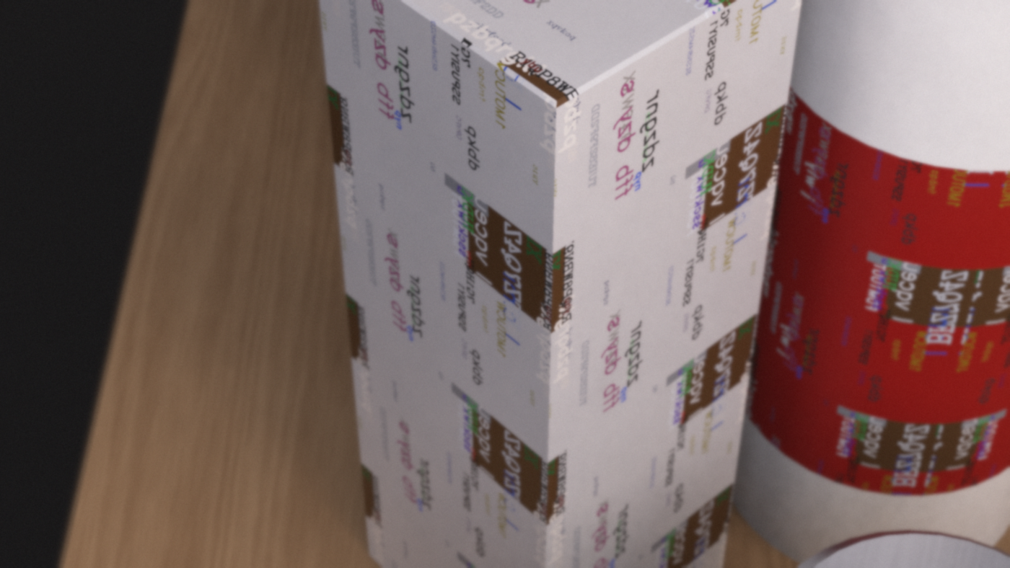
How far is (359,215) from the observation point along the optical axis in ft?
1.372

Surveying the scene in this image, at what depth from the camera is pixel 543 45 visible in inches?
13.64

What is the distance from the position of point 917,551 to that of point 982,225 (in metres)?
0.078

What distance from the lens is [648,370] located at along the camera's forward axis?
41.7 centimetres

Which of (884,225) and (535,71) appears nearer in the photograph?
(535,71)

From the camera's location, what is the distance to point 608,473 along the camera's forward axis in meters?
0.432

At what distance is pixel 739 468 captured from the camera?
0.522 m

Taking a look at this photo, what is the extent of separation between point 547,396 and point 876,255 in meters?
0.091

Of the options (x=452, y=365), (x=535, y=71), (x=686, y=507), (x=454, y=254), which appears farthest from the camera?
(x=686, y=507)

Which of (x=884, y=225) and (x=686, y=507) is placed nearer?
(x=884, y=225)

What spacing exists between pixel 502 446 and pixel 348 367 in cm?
15.9

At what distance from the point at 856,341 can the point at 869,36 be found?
0.090 meters

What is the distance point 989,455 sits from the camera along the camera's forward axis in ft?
1.576

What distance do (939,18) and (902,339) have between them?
95 millimetres

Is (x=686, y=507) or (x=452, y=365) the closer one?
(x=452, y=365)

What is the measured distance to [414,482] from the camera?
0.470 meters

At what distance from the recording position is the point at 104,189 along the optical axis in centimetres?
154.5

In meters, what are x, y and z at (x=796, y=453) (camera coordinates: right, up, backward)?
(0.078, -0.045, -0.491)

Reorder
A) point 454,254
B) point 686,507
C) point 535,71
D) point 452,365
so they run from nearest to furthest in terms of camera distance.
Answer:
point 535,71
point 454,254
point 452,365
point 686,507

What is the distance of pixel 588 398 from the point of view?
40.4cm

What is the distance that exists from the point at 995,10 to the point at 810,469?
0.520ft

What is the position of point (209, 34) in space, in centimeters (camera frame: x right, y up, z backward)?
(-11.1, 9.3, -69.0)

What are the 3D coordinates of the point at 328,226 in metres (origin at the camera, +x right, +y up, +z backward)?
(-0.059, 0.019, -0.616)
